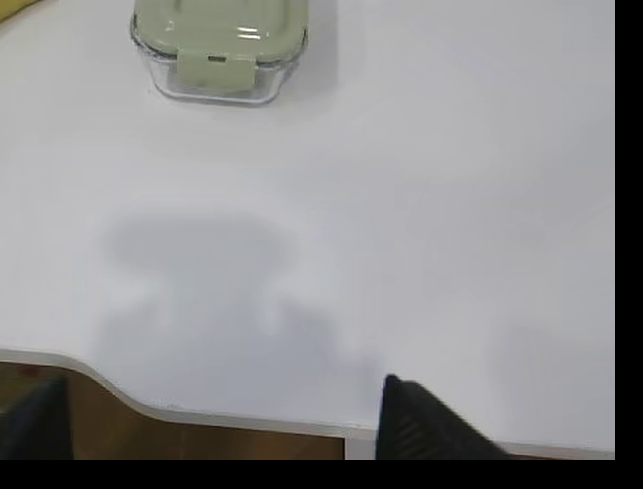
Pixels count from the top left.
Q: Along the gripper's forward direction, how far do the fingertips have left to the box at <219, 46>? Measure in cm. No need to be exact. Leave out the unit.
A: 29
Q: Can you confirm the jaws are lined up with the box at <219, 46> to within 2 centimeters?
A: No.
